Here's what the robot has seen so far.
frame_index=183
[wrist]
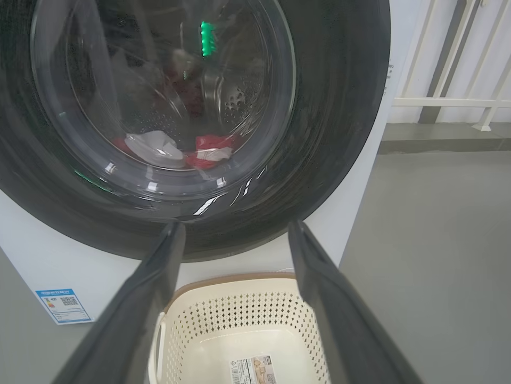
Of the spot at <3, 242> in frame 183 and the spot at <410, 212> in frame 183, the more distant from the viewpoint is the spot at <410, 212> in frame 183.
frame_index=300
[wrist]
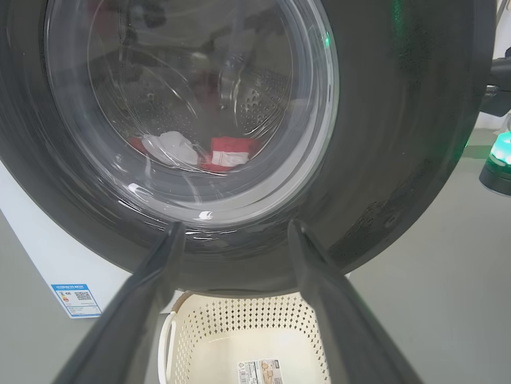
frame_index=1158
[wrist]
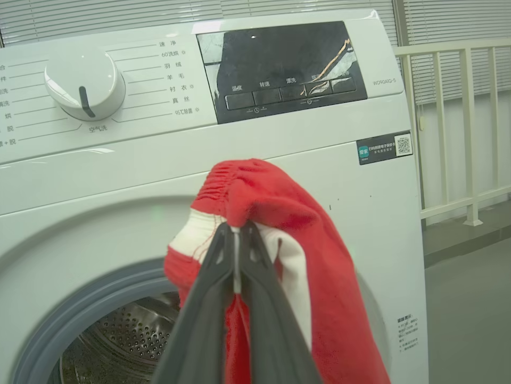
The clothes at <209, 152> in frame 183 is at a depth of 43.7 cm.
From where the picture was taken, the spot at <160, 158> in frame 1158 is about 21.5 cm away.
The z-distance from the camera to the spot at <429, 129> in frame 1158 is 140.9 cm.
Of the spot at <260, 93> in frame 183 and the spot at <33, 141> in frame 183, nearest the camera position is the spot at <33, 141> in frame 183.
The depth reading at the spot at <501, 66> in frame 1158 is 136.6 cm.
